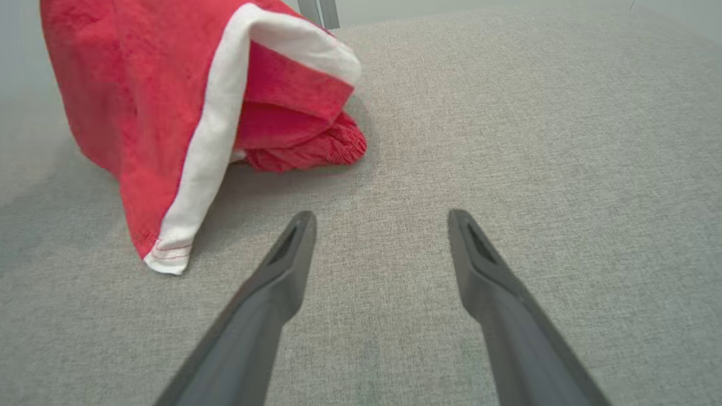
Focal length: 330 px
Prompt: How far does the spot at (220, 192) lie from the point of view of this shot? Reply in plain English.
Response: The range from the camera to the spot at (220, 192) is 22.8 centimeters.

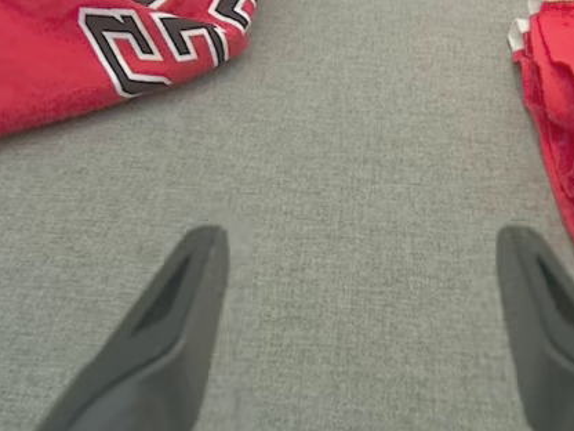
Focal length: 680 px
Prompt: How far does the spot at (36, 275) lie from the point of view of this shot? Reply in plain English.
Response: The range from the camera to the spot at (36, 275) is 22.0 centimeters.

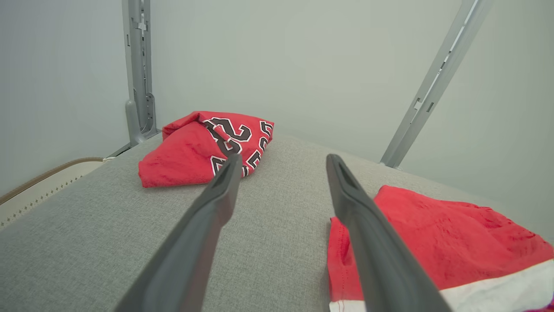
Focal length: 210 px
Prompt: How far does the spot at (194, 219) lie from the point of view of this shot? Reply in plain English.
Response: The range from the camera to the spot at (194, 219) is 6.9 centimeters.

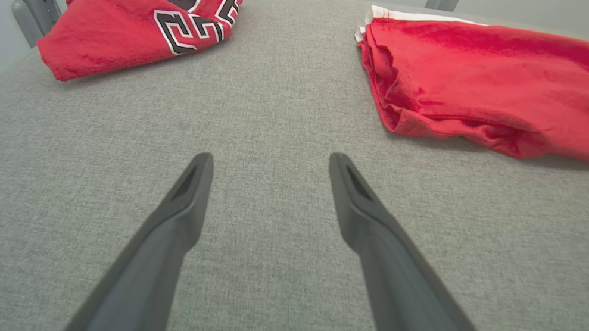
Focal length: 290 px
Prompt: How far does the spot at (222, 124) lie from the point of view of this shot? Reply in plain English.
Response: The range from the camera to the spot at (222, 124) is 19.9 centimeters.

